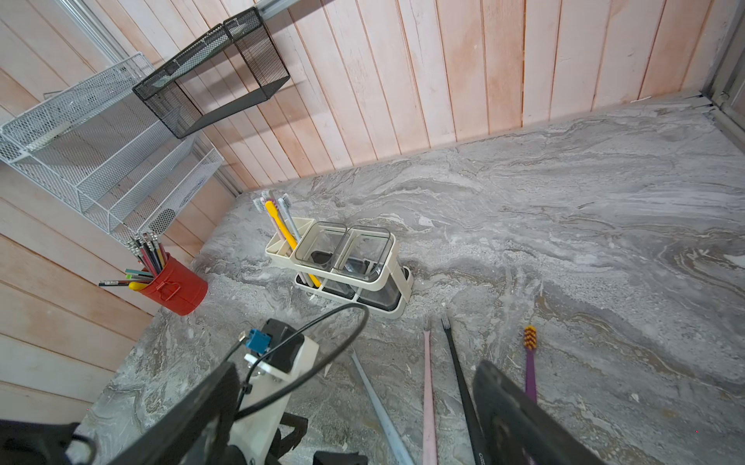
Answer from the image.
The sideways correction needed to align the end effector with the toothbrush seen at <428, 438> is 8.0 centimetres to the right.
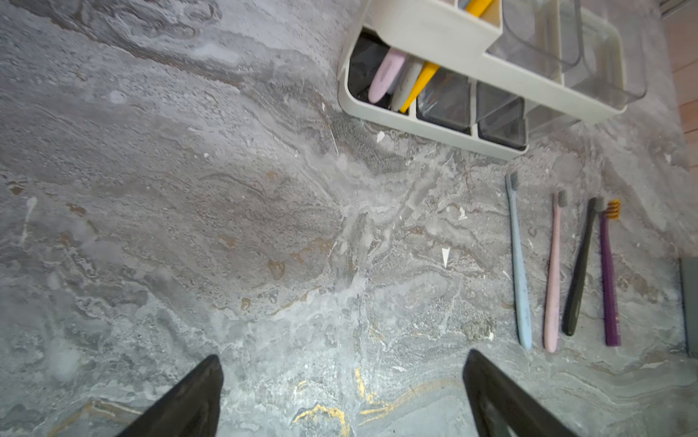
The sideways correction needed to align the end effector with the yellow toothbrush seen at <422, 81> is 6.8 centimetres to the right.
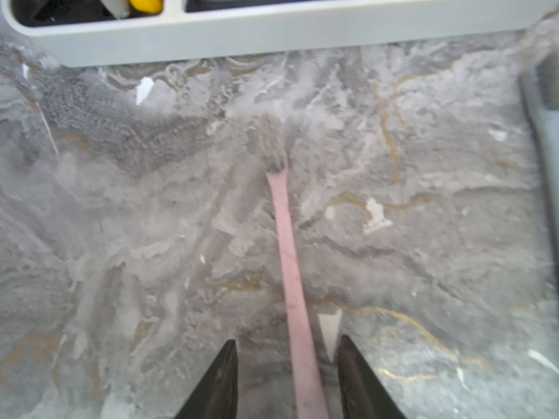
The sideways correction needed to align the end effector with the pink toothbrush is 0.9 centimetres to the right.
